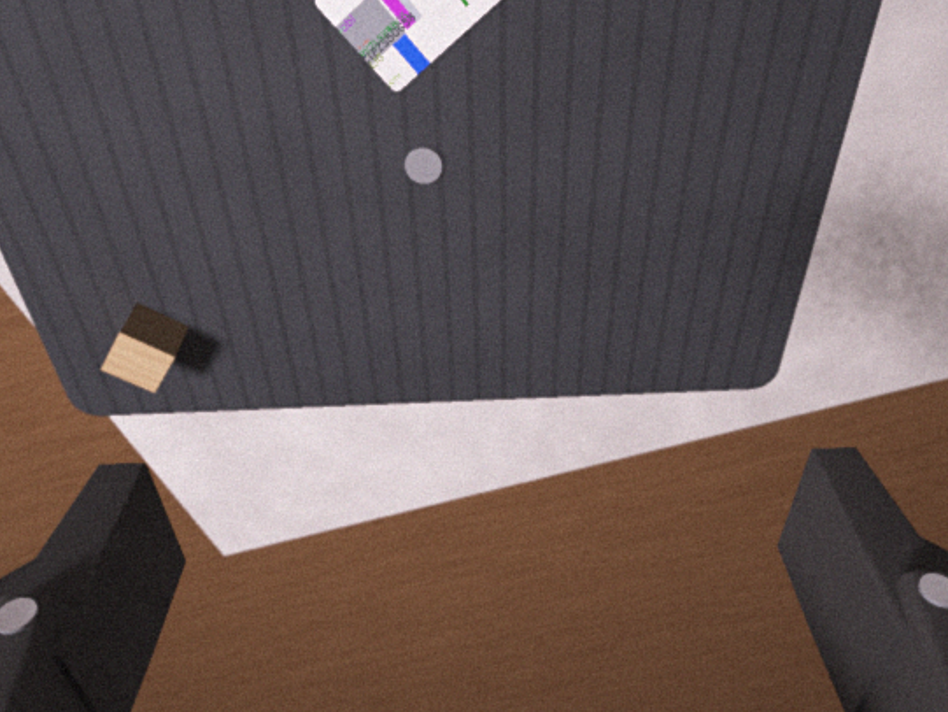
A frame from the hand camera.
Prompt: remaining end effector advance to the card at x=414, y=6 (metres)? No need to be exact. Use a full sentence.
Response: The gripper's remaining advance to be level with the card at x=414, y=6 is 0.30m.

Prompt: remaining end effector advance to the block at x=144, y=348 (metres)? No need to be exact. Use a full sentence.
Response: The gripper's remaining advance to be level with the block at x=144, y=348 is 0.26m.

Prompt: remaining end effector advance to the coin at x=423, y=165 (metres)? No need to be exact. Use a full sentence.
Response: The gripper's remaining advance to be level with the coin at x=423, y=165 is 0.30m.

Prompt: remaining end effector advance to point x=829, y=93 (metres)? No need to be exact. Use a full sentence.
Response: The gripper's remaining advance to be level with point x=829, y=93 is 0.31m.

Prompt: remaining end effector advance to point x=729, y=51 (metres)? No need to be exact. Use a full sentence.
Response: The gripper's remaining advance to be level with point x=729, y=51 is 0.31m.

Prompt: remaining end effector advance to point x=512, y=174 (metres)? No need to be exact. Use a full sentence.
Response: The gripper's remaining advance to be level with point x=512, y=174 is 0.30m.

